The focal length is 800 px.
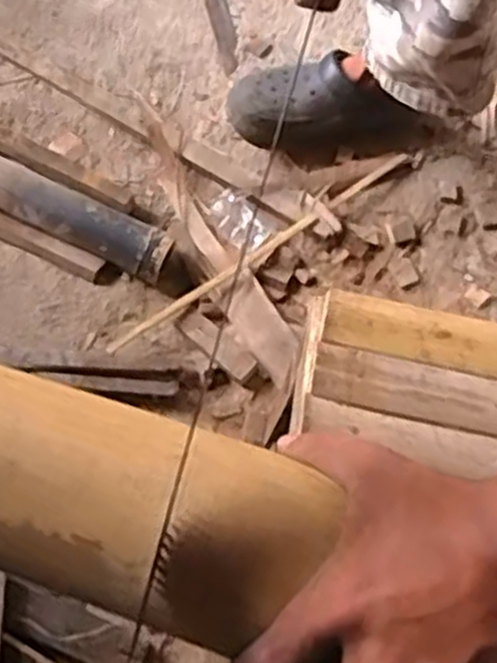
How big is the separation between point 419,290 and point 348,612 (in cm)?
71.4

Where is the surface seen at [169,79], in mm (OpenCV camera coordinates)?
(-113, -364, 1101)

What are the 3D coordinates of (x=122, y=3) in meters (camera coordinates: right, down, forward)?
(-0.192, -0.503, 1.144)

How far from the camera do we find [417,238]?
105.5 cm

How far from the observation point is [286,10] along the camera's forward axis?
3.813 ft

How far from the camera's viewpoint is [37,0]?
1126 millimetres

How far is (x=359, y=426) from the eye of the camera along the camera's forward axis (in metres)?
0.52

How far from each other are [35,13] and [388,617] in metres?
1.03

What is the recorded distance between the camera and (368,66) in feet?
3.22

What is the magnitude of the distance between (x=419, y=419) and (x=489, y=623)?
17.7 cm

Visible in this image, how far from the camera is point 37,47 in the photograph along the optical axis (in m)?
1.09

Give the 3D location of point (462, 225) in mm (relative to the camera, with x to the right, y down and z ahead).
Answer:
(279, -146, 1078)

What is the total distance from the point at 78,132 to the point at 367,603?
33.02 inches

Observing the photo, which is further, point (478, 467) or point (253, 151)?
point (253, 151)

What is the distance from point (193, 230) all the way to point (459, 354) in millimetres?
536

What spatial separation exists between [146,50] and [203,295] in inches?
15.90

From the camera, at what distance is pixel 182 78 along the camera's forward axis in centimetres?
110.3

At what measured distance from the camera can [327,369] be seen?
526 millimetres

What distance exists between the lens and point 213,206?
3.393ft
